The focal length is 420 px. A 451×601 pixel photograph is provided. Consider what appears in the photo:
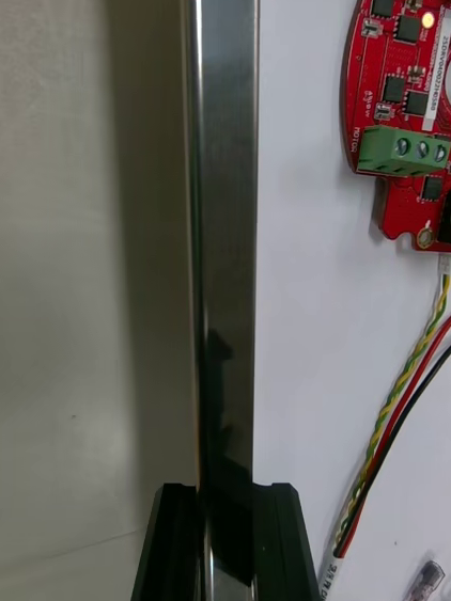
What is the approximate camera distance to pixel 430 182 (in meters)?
0.165

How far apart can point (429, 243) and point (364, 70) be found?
0.075m

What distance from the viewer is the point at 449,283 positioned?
0.197 meters

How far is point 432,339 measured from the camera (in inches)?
8.17

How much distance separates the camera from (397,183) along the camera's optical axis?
16.1 cm

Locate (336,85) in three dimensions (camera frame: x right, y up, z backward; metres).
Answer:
(0.038, 0.074, -0.142)

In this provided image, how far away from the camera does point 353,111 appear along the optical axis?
5.72 inches

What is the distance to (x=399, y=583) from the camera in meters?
0.282

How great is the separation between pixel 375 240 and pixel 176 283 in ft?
0.280

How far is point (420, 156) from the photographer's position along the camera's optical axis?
0.147 metres

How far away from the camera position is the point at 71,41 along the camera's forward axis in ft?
0.361

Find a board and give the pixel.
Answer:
[415,99]

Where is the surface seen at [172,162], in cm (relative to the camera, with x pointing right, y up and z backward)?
(-1.6, 4.3, -13.0)
